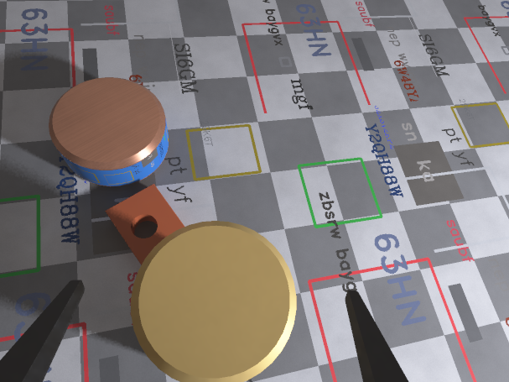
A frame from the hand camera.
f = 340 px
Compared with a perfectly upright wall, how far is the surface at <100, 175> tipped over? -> 0°
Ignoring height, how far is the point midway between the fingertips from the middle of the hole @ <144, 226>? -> 8.4cm
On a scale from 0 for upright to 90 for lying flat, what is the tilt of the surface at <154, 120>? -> 90°
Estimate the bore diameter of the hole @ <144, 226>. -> 1.9cm
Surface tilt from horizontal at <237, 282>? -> 0°
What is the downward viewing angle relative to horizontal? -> 63°
